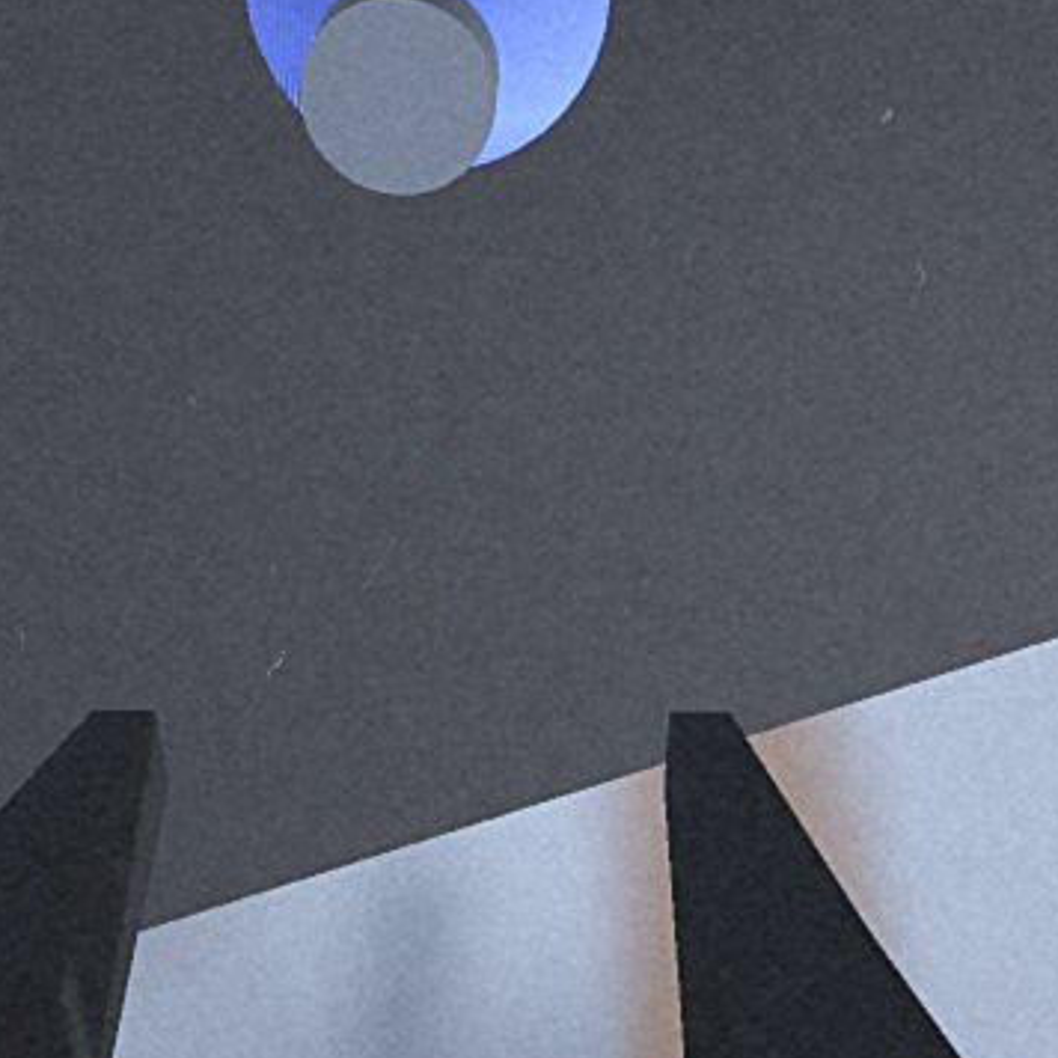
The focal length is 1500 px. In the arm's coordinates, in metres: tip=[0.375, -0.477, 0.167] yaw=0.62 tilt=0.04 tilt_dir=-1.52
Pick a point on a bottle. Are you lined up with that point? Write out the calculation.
Bottle: at (420, 31)
Going straight down, the gripper lands at: (490, 115)
Gap right in the image ≈ -0.009 m
Gap up in the image ≈ 0.022 m
Image right, in the arm's axes = (cos(yaw), sin(yaw)) = (cos(0.62), sin(0.62)) = (0.814, 0.581)
Image up, in the arm's axes = (-sin(yaw), cos(yaw)) = (-0.581, 0.814)
Move = gap right × image right + gap up × image up = -0.009 × (0.814, 0.581) + 0.022 × (-0.581, 0.814) = (-0.020, 0.013) m
New position = tip + move = (0.375, -0.477) + (-0.020, 0.013) = (0.355, -0.464) m
Distance to move = √((-0.020)² + 0.013²) = 0.024 m
Lined up (within 0.02 m)? 0.024 ≥ 0.02, so no
